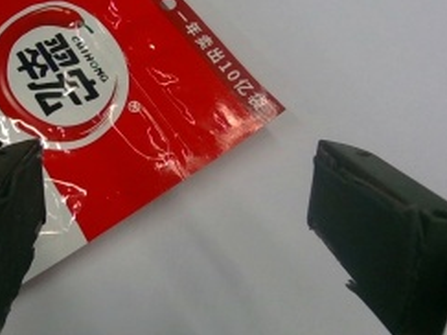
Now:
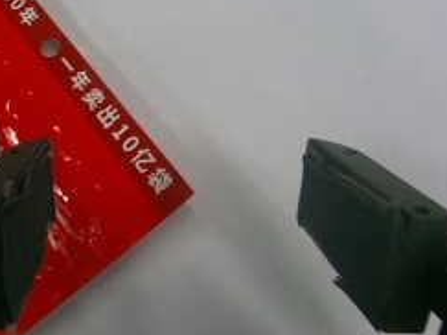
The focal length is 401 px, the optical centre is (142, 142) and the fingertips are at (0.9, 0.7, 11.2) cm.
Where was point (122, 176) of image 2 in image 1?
[227, 96]
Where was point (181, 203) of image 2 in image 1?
[274, 116]
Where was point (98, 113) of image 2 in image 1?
[208, 52]
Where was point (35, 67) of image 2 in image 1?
[156, 15]
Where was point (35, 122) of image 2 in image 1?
[157, 54]
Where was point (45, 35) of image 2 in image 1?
out of view
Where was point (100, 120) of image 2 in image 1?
[209, 57]
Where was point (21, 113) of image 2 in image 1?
[145, 46]
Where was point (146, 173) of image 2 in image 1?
[246, 96]
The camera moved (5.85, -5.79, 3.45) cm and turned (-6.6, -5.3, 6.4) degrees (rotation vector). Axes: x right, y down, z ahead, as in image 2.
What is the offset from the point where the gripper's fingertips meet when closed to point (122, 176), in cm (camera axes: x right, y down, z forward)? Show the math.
In image 1: (227, 96)
Lens distortion: small
With the camera's turn undone = (227, 96) rotated by (6.6, 5.3, -6.4) degrees = (260, 35)
Disparity in y = 35 - 176 = -141 px
Pixels from centre = 35 - 142 = -107 px
Depth = (focal length × move down - pixels from centre × move ahead) / disparity = (401 × (-5.79) - (-107) × 3.45) / (-141) = (-2321.79 - (-369.15)) / (-141) = -1952.64 / (-141) = 13.8 cm
Right of the camera = (x - centre x) × depth / focal length = (122 - 142) × 13.8 / 401 = -0.7 cm
Down from the camera = (y - centre y) × depth / focal length = (176 - 142) × 13.8 / 401 = 1.2 cm
From the fingertips = (right, down, depth) - fingertips = (-0.7, 1.2, 13.8) - (0.9, 0.7, 11.2) = (-1.6, 0.5, 2.6) cm
Would the fingertips close on that exact spot? no
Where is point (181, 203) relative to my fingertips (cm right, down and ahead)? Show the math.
In image 1: (274, 116)
Lens distortion: small
With the camera's turn undone = (274, 116) rotated by (6.6, 5.3, -6.4) degrees = (312, 50)
Disparity in y = 50 - 203 = -153 px
Pixels from centre = 50 - 142 = -92 px
Depth = (focal length × move down - pixels from centre × move ahead) / disparity = (401 × (-5.79) - (-92) × 3.45) / (-153) = (-2321.79 - (-317.4)) / (-153) = -2004.39 / (-153) = 13.1 cm
Right of the camera = (x - centre x) × depth / focal length = (181 - 142) × 13.1 / 401 = 1.3 cm
Down from the camera = (y - centre y) × depth / focal length = (203 - 142) × 13.1 / 401 = 2.0 cm
From the fingertips = (right, down, depth) - fingertips = (1.3, 2.0, 13.1) - (0.9, 0.7, 11.2) = (0.4, 1.3, 1.9) cm
Would the fingertips close on that exact spot? no
